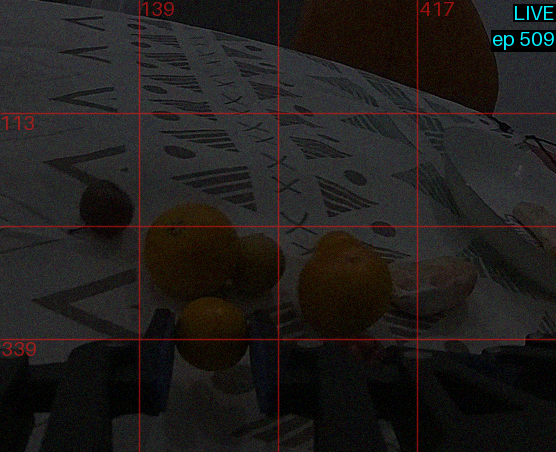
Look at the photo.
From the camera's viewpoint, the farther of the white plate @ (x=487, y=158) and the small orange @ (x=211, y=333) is the white plate.
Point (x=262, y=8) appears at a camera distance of 1637 mm.
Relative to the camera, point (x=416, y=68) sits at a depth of 884 mm.
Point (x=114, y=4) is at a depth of 1468 mm.
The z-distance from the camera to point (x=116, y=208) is 205 mm.
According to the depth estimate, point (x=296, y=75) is 455 mm from the camera.
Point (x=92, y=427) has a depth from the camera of 66 mm.
